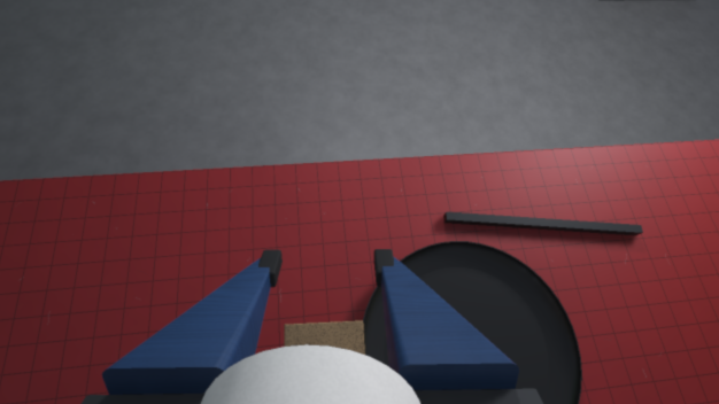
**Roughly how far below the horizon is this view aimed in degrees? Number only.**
66

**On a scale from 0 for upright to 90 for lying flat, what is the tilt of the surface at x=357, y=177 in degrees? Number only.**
90

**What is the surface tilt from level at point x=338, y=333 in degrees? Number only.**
0

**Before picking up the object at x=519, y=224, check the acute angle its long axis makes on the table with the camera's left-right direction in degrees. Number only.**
2

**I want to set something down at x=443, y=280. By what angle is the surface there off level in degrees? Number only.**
0

